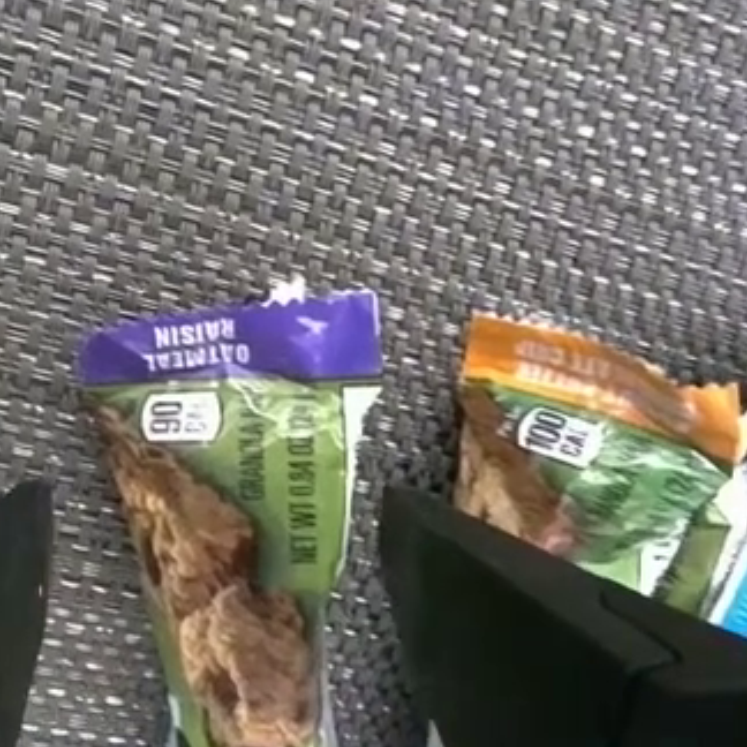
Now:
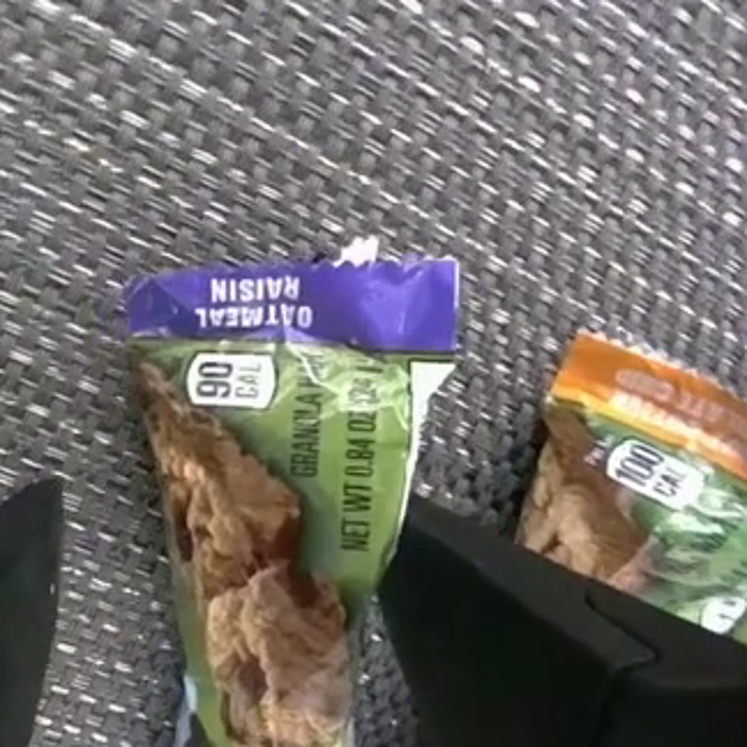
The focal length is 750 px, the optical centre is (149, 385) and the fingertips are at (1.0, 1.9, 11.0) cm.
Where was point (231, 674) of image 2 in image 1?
[206, 688]
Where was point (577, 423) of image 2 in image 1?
[487, 399]
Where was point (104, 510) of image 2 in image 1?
[65, 560]
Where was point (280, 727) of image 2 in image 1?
[255, 735]
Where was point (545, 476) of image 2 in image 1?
[467, 454]
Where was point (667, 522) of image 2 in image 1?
[576, 480]
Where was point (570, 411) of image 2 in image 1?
[481, 389]
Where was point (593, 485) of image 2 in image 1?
[507, 456]
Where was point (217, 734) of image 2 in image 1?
out of view
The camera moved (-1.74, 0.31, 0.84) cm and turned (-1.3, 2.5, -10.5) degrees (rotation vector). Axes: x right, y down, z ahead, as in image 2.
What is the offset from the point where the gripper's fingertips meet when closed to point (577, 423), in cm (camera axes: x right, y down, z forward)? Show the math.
Same point in image 1: (487, 399)
Lens distortion: small
Corrected for the turn = (487, 399) rotated by (1.3, -2.5, 10.5) degrees = (442, 439)
Disparity in x = 442 - 577 = -135 px
Pixels from centre = 442 - 149 = 293 px
Depth = (focal length · move right - pixels from centre · move ahead) / disparity = (750 · (-1.74) - 293 · 0.84) / (-135) = (-1305 - 246.12) / (-135) = -1551.12 / (-135) = 11.5 cm
Right of the camera = (x - centre x) · depth / focal length = (577 - 149) · 11.5 / 750 = 6.6 cm
Down from the camera = (y - centre y) · depth / focal length = (423 - 385) · 11.5 / 750 = 0.6 cm
Offset = (right, down, depth) - fingertips = (6.6, 0.6, 11.5) - (1.0, 1.9, 11.0) = (5.6, -1.3, 0.5) cm
Between the fingers? no
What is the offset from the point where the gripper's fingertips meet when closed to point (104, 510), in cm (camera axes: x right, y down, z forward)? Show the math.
Same point in image 1: (65, 560)
Lens distortion: small
Corrected for the turn = (65, 560) rotated by (1.3, -2.5, 10.5) degrees = (3, 522)
Disparity in x = 3 - 104 = -101 px
Pixels from centre = 3 - 149 = -146 px
Depth = (focal length · move right - pixels from centre · move ahead) / disparity = (750 · (-1.74) - (-146) · 0.84) / (-101) = (-1305 - (-122.64)) / (-101) = -1182.36 / (-101) = 11.7 cm
Right of the camera = (x - centre x) · depth / focal length = (104 - 149) · 11.7 / 750 = -0.7 cm
Down from the camera = (y - centre y) · depth / focal length = (510 - 385) · 11.7 / 750 = 1.9 cm
Offset = (right, down, depth) - fingertips = (-0.7, 1.9, 11.7) - (1.0, 1.9, 11.0) = (-1.7, 0.0, 0.7) cm
Between the fingers? maybe
